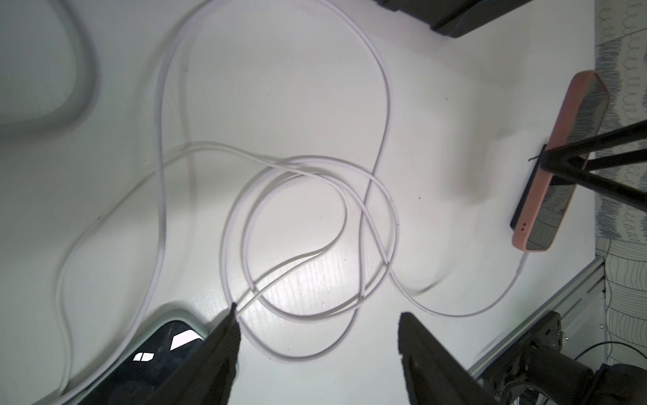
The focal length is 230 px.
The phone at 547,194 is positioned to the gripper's right.
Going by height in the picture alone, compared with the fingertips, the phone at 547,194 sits higher.
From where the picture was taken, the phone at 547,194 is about 223 mm away.
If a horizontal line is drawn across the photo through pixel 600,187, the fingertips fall below it.
